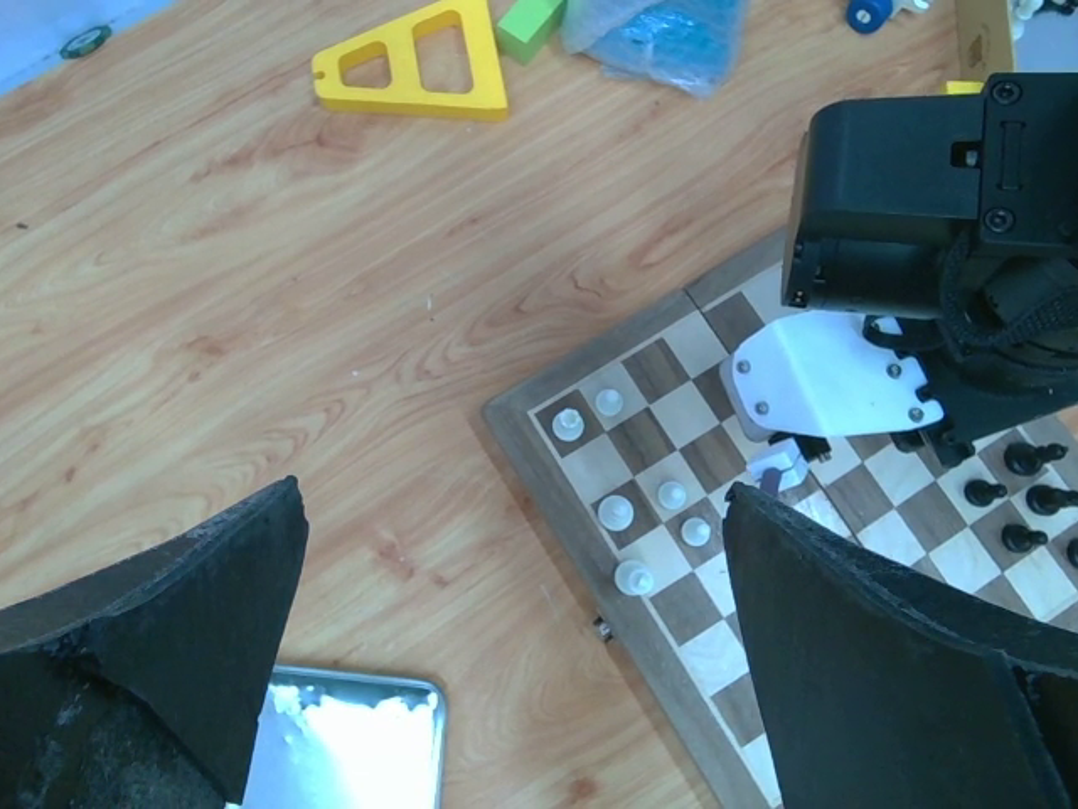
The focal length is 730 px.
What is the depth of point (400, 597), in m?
0.432
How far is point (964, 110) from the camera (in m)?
0.196
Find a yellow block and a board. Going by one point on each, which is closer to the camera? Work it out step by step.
Yellow block: pixel (480, 105), depth ≈ 48.0 cm
Board: pixel (878, 492), depth ≈ 41.5 cm
Comparison: 41.5 < 48.0
Closer to the camera: board
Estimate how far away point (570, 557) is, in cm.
41.3
